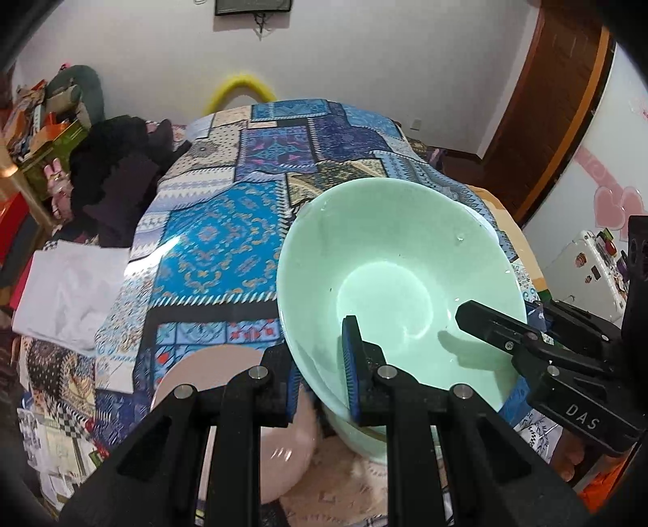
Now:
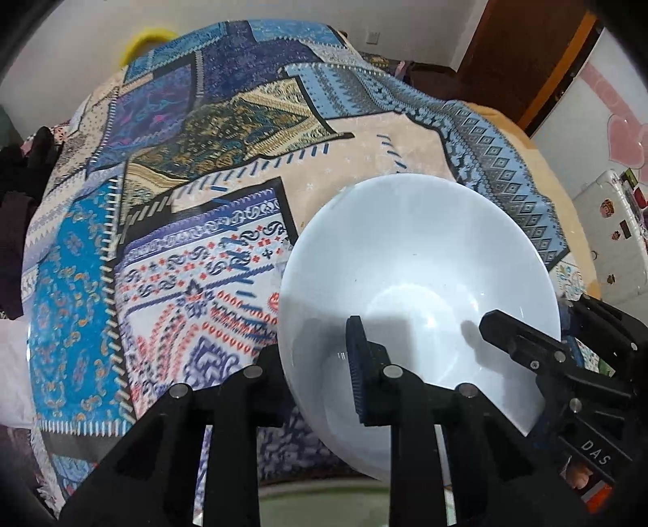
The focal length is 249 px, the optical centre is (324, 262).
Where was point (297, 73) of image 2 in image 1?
[380, 156]
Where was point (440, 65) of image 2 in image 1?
[469, 152]
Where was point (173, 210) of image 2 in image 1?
hidden
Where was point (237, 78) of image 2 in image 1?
[344, 149]
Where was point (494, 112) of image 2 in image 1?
[483, 191]
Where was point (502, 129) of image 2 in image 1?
[484, 199]
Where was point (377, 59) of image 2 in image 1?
[418, 145]
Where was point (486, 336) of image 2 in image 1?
moved
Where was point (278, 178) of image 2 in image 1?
hidden
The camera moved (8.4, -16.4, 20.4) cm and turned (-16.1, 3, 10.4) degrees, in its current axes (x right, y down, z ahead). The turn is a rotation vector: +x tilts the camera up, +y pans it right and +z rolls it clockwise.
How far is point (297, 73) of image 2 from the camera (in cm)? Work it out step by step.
Same point in image 1: (380, 156)
Lens distortion: too large to triangulate
Depth: about 26.9 cm
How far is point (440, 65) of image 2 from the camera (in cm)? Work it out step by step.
Same point in image 1: (469, 152)
Lens distortion: too large to triangulate
Depth: about 137.6 cm
